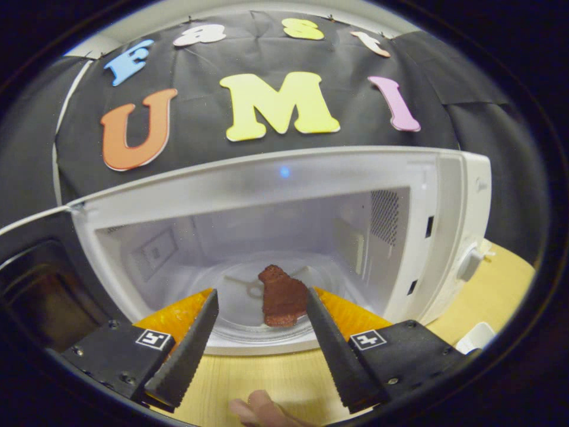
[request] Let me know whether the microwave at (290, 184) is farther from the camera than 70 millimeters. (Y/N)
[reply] Y
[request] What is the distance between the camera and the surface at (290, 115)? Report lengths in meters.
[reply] 0.503 meters
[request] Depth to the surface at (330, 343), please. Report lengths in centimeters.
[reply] 7.9 centimeters
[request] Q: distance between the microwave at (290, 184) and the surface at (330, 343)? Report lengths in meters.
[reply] 0.122 meters
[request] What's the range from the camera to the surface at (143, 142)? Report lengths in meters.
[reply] 0.398 meters
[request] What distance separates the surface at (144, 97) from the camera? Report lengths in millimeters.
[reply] 352 millimeters
